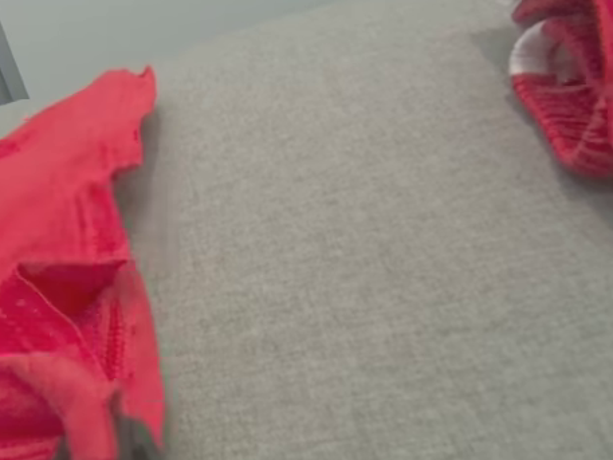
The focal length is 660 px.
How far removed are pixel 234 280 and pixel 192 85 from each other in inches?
6.92

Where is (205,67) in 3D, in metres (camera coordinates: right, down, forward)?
(-0.055, -0.086, 0.379)

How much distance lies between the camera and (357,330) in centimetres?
19.2

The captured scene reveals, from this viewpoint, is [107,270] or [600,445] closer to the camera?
[600,445]

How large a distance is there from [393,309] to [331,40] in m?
0.21

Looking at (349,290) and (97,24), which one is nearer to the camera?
(349,290)

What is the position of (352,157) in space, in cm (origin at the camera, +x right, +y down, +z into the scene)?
(1.4, -2.5, 26.6)

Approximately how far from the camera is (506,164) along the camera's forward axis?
0.25 metres

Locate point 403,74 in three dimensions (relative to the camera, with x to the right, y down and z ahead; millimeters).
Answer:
(36, -63, 322)

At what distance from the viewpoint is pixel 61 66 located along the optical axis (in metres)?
0.72

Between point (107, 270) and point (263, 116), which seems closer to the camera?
point (107, 270)

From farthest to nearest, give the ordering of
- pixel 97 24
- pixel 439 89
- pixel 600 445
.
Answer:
pixel 97 24 → pixel 439 89 → pixel 600 445

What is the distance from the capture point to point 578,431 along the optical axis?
6.50 inches

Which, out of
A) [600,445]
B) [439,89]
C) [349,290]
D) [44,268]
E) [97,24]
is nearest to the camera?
[600,445]

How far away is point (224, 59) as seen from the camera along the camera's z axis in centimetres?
38.5

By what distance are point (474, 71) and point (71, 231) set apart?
17.5 centimetres

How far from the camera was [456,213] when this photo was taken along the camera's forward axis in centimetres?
23.2

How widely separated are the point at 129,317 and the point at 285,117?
0.14 meters

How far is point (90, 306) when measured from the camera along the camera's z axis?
0.615 feet

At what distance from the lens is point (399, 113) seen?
290 millimetres

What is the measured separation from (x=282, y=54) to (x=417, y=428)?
0.820 ft

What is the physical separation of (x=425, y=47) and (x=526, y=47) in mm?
70

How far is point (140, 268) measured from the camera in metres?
0.22
